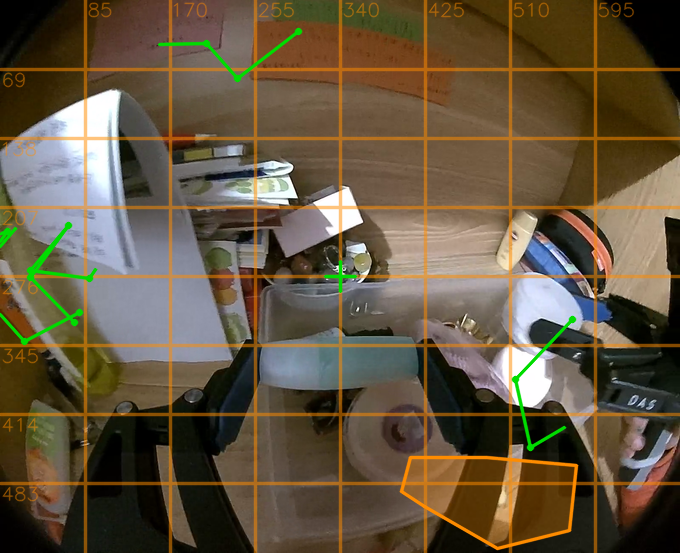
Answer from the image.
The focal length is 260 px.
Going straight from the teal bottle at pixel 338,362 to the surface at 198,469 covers 7.2cm.
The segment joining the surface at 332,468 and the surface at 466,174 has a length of 34.6cm.
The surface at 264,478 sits 13.6cm from the camera.
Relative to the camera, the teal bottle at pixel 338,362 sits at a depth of 10.6cm.
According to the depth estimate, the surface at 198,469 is 4.3cm from the camera.
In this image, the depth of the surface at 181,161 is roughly 16.3cm.
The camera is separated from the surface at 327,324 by 21.9cm.
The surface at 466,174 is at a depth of 29.1cm.
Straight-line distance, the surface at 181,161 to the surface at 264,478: 24.4cm.
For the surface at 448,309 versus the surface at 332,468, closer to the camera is the surface at 332,468.
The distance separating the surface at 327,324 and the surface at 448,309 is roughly 11.4cm.
